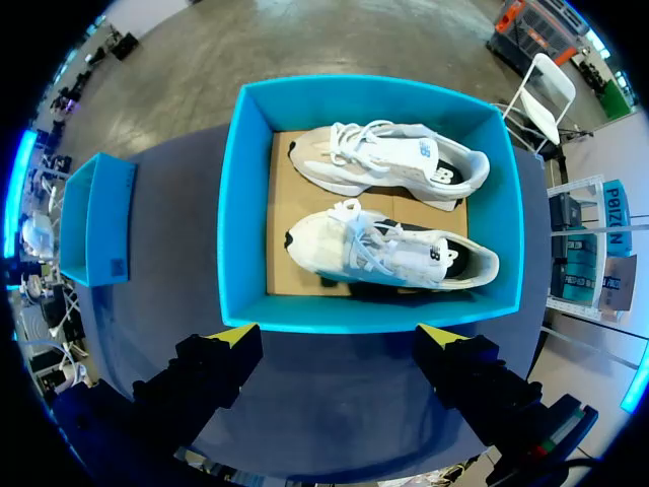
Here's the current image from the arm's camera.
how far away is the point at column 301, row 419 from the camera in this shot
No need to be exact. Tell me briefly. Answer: Around 345 mm.
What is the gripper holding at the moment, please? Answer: Nothing
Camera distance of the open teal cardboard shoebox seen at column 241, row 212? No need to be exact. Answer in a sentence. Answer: I'd say 242 mm.
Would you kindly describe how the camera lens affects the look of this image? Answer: The image has a wide fisheye view with curved distortion and dark corners.
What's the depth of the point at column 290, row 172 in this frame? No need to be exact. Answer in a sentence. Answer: The camera is 333 mm from the point at column 290, row 172.
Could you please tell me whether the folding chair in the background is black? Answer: No, the folding chair is white.
